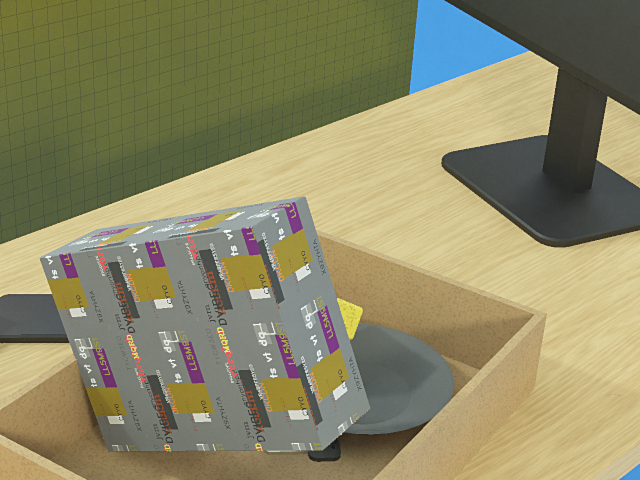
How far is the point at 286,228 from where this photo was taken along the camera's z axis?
83.0cm

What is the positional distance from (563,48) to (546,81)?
1.156 feet

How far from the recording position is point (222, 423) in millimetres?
879

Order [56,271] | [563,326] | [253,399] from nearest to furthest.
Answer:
[253,399]
[56,271]
[563,326]

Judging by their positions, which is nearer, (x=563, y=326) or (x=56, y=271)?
(x=56, y=271)

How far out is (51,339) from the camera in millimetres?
1085

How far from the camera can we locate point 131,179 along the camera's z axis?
1.697 m

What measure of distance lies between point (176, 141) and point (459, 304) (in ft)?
2.475

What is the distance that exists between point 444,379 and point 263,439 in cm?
22.4

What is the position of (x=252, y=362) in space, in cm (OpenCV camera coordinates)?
(-4.5, 8.1, 84.4)

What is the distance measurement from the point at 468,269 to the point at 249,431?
42.7 cm

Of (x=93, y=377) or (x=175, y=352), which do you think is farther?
(x=93, y=377)

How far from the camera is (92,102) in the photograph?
159.8 cm

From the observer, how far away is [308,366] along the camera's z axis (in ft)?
2.734

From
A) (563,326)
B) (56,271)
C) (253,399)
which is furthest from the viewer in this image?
(563,326)

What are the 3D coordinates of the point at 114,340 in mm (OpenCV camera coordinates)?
(-146, 72, 911)

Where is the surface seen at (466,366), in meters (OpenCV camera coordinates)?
(0.125, 0.108, 1.087)

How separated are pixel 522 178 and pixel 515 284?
0.212m

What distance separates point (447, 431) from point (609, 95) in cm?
49.5

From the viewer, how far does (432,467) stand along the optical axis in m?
0.912

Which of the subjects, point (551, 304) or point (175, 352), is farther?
point (551, 304)

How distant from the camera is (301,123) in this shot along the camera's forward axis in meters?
1.902

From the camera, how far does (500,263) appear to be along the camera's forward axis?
4.097 feet
